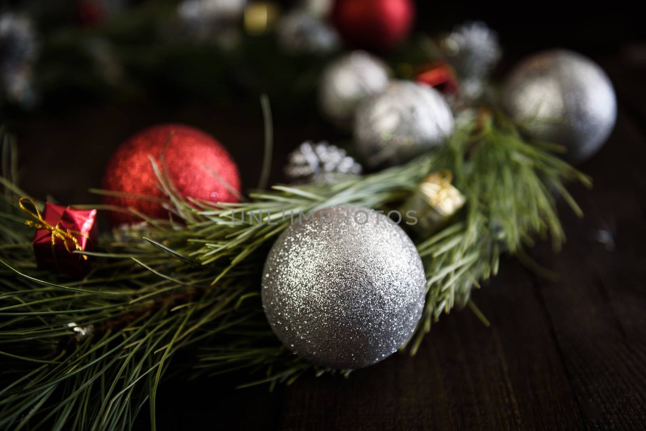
Input: Distance from camera: which is greater, the red wrapped present located at (62,237) or the frosted pine cone located at (319,163)?
Output: The frosted pine cone
Input: Please give distance of the frosted pine cone located at (319,163) from the gold cord on gift box located at (53,229). A rough figure will do.
Output: 13 cm
Input: The blurred red bauble located at (180,168) is how far from the camera? A rough figure will do.
Output: 29 cm
